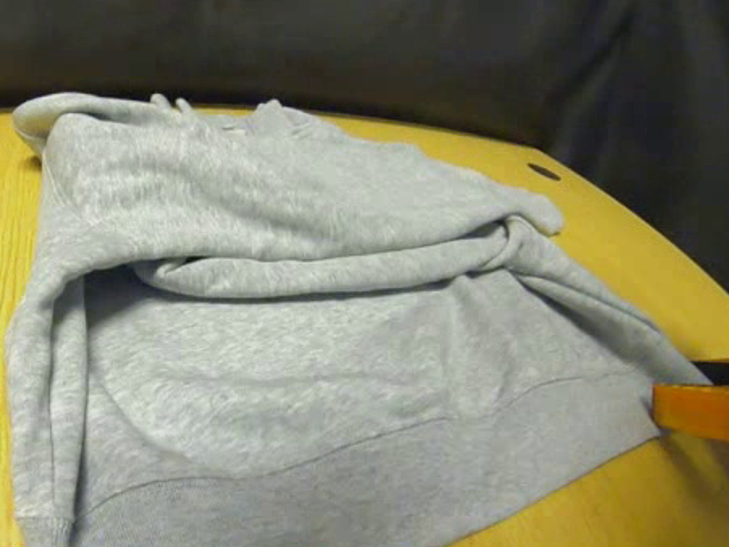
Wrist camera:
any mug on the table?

No, there's no mug in view.

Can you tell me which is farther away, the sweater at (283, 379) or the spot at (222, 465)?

The sweater at (283, 379).

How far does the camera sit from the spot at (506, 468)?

Approximately 190 mm.

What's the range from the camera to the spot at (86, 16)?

Approximately 425 mm.

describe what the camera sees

A grey sweatshirt-like garment is spread out on a yellow wood-look table, with its upper part bunched and folded over. An orange and black gripper finger comes in from the right edge by the hem. The background behind the table is dark.

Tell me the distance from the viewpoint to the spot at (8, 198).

Approximately 273 mm.

